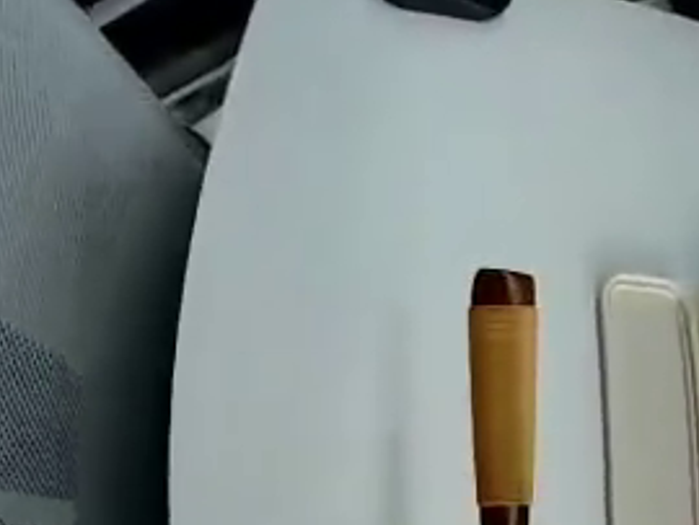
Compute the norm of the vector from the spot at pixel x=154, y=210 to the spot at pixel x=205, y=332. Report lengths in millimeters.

~137 millimetres

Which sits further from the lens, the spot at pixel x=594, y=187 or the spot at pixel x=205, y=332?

The spot at pixel x=594, y=187

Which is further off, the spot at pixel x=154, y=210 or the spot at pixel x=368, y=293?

The spot at pixel x=154, y=210

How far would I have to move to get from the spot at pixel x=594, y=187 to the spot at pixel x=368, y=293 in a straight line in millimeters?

~151 millimetres

